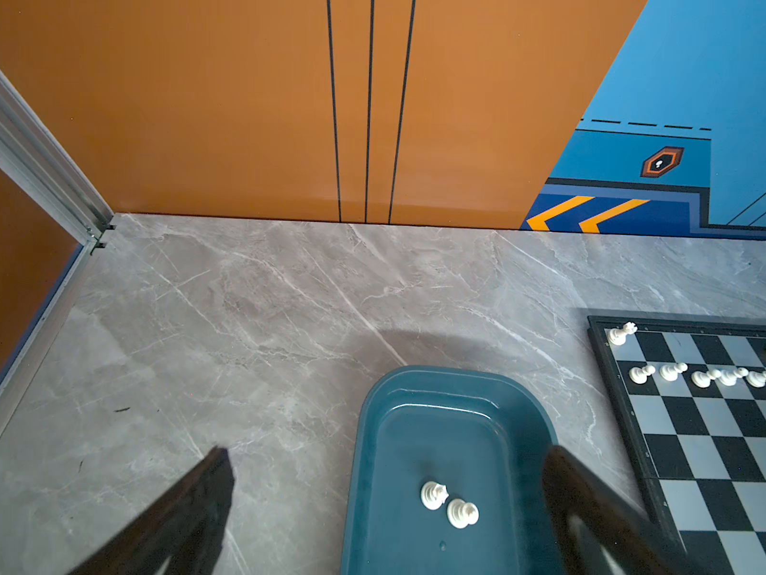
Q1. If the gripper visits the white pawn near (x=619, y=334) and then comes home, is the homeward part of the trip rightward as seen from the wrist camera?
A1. No

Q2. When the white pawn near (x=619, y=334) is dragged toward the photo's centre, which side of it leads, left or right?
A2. Left

